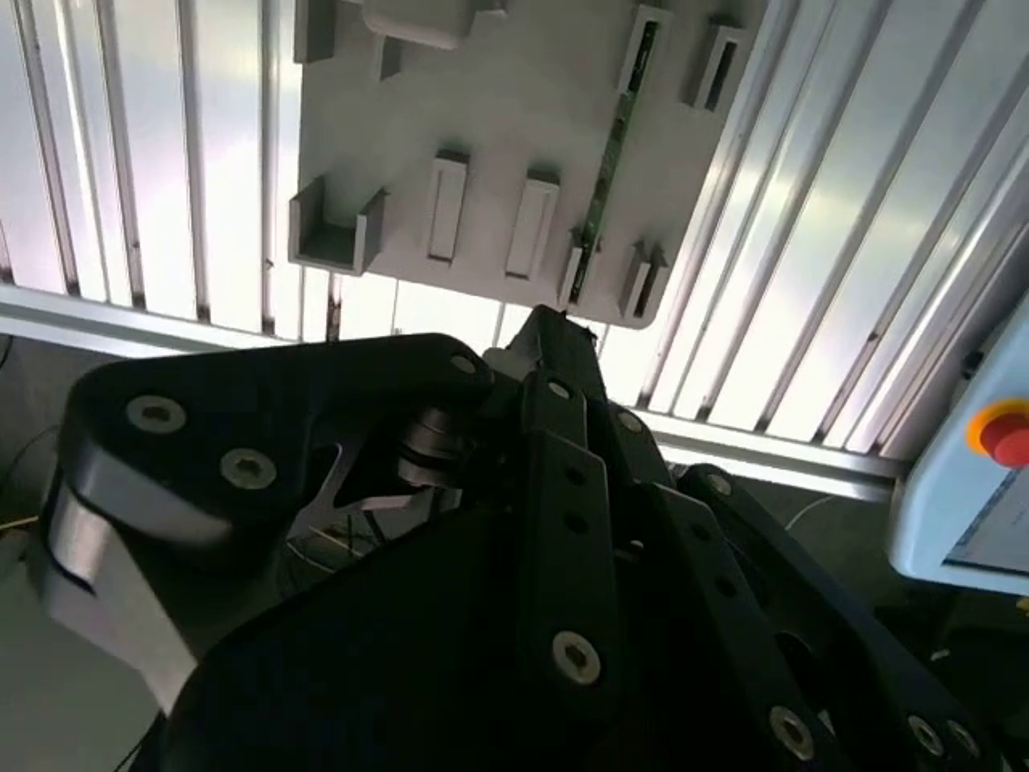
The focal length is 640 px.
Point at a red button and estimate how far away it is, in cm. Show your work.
Pixel: (1005, 435)
Endpoints: (1004, 415), (1004, 465)
Apparent size = 465 - 415 = 50 px
Physical size ≈ 2.7 cm
Depth = focal length × physical size / apparent size = 640 × 2.7 / 50 = 34.6 cm
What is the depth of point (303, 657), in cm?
6.1
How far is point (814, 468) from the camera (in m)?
0.429
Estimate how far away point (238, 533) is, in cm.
6.9
